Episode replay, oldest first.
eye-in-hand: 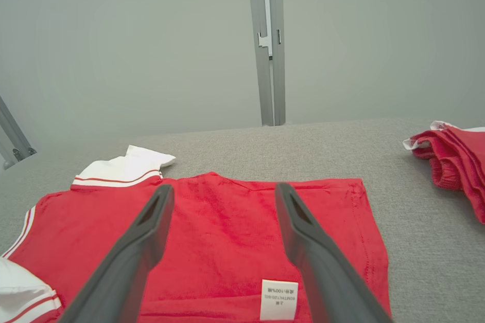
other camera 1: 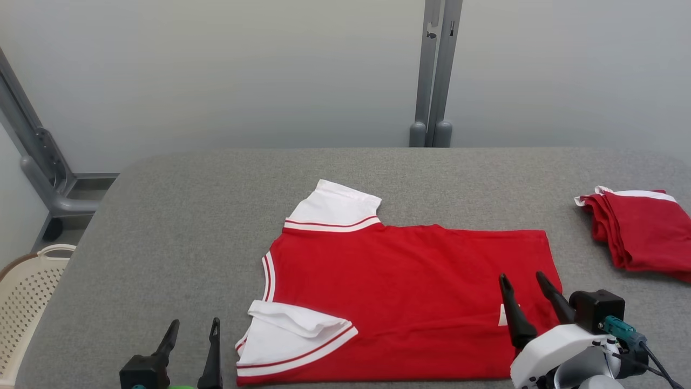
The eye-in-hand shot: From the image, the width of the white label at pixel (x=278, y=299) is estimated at 26 mm.
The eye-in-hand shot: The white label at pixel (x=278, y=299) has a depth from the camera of 185 mm.
